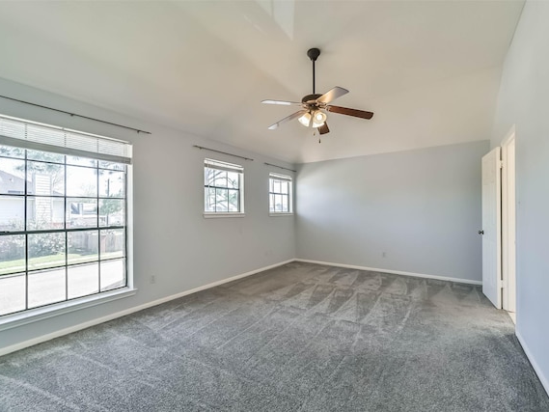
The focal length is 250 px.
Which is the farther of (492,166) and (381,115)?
(381,115)

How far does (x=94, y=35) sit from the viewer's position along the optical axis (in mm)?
2335

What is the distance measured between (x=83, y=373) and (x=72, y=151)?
87.3 inches

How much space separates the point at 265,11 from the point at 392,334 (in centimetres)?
344

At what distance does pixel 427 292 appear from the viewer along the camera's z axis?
3825 mm

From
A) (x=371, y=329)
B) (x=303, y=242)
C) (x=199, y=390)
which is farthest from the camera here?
(x=303, y=242)

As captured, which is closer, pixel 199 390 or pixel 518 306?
pixel 199 390

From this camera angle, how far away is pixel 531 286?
206 centimetres

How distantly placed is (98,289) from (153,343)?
1.17m

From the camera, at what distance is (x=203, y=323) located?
116 inches

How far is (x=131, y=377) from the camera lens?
6.63 feet

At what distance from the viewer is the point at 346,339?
2.51 metres

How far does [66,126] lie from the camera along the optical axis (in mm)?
2776

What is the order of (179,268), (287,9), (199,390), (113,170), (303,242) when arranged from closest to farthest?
1. (199,390)
2. (287,9)
3. (113,170)
4. (179,268)
5. (303,242)

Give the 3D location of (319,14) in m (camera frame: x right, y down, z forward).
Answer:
(0.43, -1.78, 2.30)

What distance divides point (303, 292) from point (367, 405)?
2296 millimetres

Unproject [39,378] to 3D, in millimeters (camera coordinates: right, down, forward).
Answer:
(-1866, 1374, 2038)

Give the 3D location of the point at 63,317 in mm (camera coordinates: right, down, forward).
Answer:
(-2258, 1201, 2738)

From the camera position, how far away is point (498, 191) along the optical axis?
3.14m

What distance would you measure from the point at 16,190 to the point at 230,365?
265 centimetres

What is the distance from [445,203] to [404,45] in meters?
3.04

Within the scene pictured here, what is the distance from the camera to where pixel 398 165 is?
495 cm

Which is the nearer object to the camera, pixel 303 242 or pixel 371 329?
pixel 371 329
